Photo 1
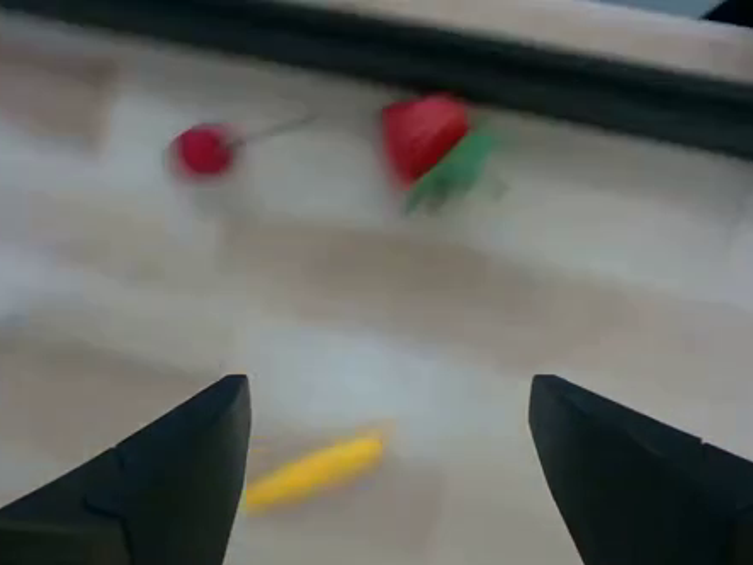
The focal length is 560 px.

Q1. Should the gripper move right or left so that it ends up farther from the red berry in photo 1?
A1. Right.

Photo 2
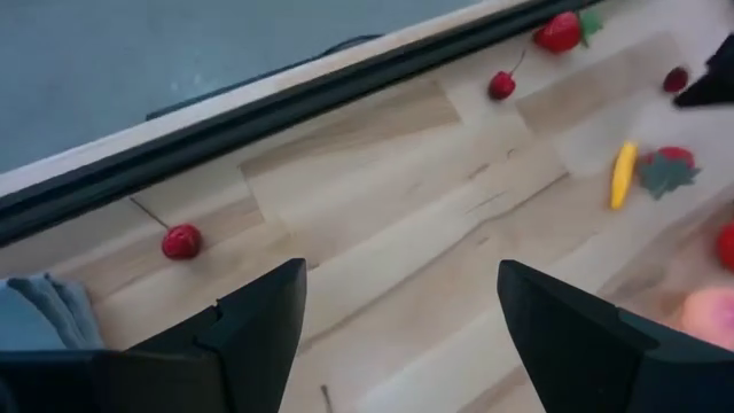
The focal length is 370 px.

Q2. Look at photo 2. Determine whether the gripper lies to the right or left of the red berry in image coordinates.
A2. Left.

